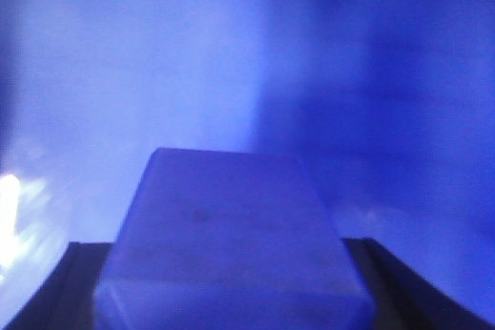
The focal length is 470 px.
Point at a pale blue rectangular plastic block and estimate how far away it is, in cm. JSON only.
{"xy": [231, 288], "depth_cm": 6.8}
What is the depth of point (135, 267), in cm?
7.2
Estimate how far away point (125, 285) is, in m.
0.068
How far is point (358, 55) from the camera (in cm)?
25.3
